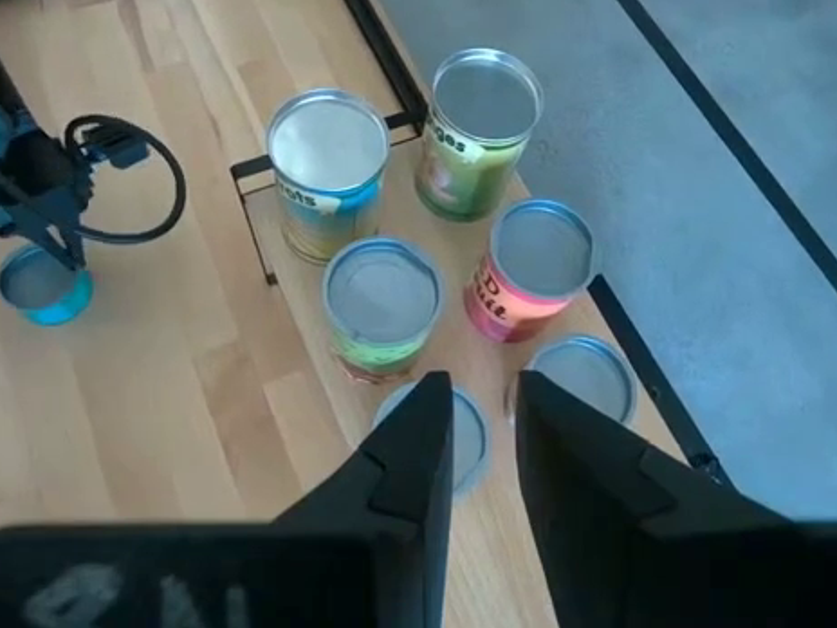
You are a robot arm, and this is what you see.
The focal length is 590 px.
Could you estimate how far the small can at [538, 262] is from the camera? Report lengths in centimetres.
The depth is 33.7 cm.

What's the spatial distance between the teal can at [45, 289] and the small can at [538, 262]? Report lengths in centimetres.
Somewhere around 41.9 cm.

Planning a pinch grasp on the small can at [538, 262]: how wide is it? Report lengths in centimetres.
roughly 5.9 cm

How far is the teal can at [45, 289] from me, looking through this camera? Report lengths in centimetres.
The camera is 49.8 cm from the teal can at [45, 289].

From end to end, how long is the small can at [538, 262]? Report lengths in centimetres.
Roughly 9.6 cm.

